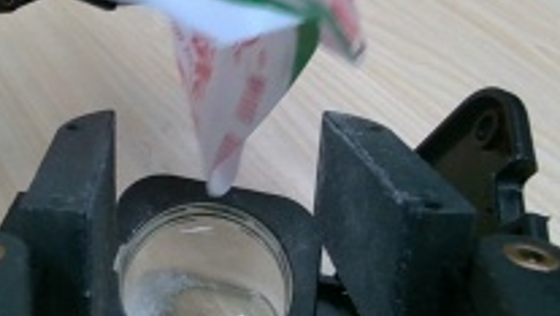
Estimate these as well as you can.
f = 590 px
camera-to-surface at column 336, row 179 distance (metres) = 0.098
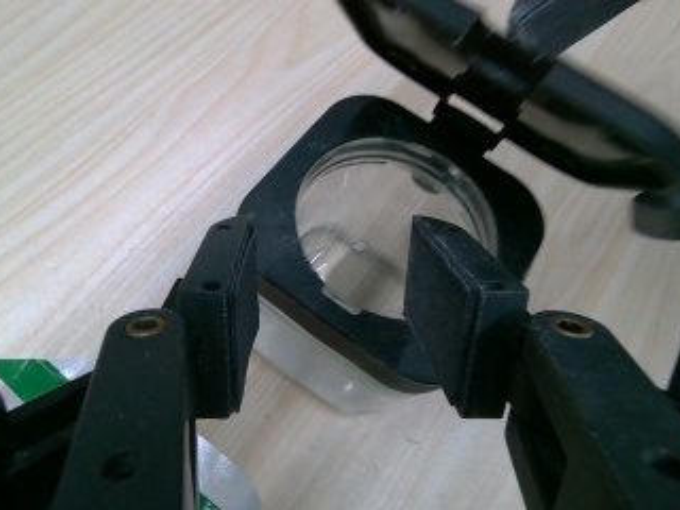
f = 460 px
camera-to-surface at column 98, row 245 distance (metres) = 0.192
